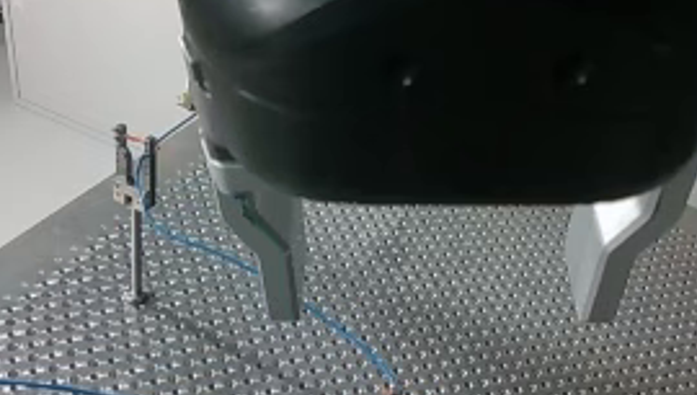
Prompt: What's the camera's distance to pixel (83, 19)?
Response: Approximately 1926 millimetres

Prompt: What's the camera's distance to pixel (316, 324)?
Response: Approximately 697 millimetres

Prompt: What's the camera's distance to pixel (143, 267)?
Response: Approximately 677 millimetres

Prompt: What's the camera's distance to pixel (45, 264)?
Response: Approximately 704 millimetres

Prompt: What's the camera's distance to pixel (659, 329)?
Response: Approximately 772 millimetres

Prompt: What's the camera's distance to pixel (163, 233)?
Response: Approximately 766 millimetres

